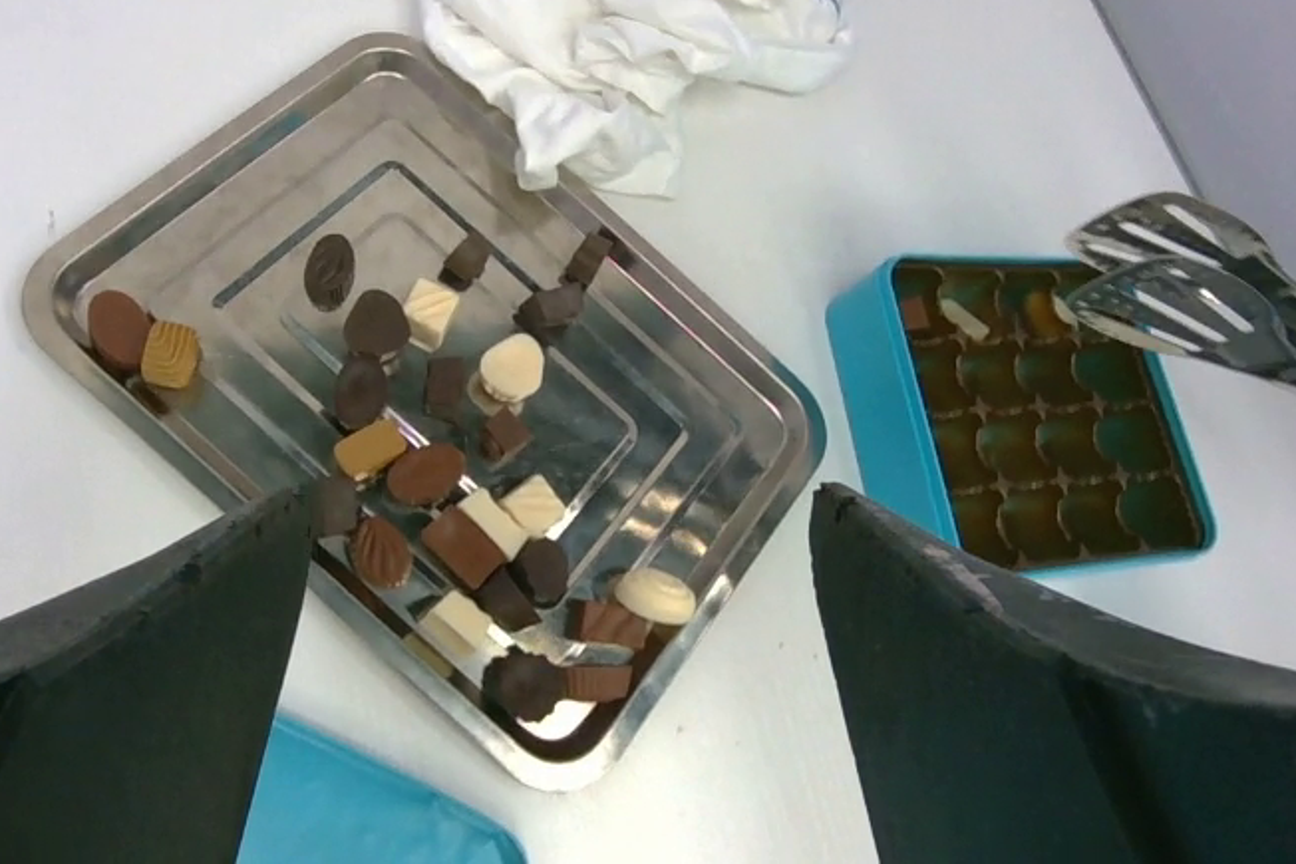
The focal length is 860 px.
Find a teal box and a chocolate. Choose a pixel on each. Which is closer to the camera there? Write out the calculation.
Teal box: pixel (1020, 441), depth ≈ 47.8 cm
Chocolate: pixel (328, 269), depth ≈ 42.2 cm
Compare the depths: 42.2 < 47.8
Closer to the camera: chocolate
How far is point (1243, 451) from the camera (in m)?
0.587
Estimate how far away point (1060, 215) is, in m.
0.609
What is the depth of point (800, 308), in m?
0.516
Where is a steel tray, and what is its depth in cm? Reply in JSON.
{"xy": [674, 422], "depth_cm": 46.6}
